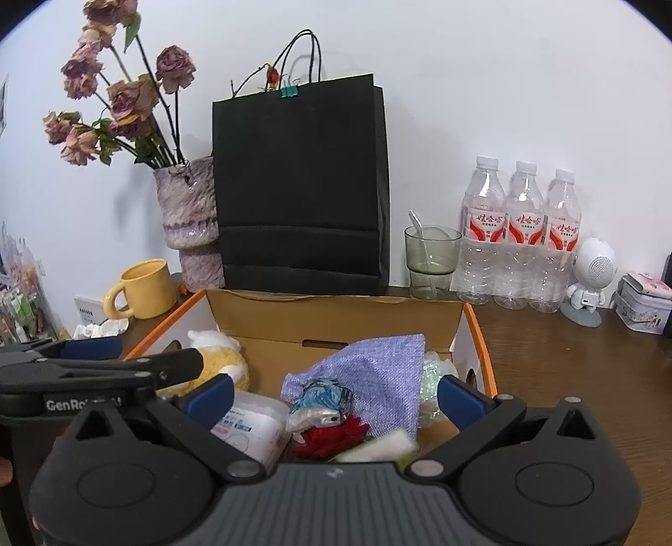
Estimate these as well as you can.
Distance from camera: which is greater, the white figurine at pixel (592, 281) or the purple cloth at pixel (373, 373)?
the white figurine
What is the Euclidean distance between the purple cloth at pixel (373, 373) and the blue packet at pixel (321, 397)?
~52 millimetres
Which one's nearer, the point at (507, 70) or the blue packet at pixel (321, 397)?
the blue packet at pixel (321, 397)
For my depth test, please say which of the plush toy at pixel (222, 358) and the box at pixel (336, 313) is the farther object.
the box
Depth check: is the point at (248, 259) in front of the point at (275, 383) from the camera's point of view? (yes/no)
no
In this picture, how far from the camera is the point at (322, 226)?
~410 millimetres
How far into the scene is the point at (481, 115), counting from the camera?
~367 millimetres
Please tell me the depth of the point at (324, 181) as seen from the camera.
~380 millimetres
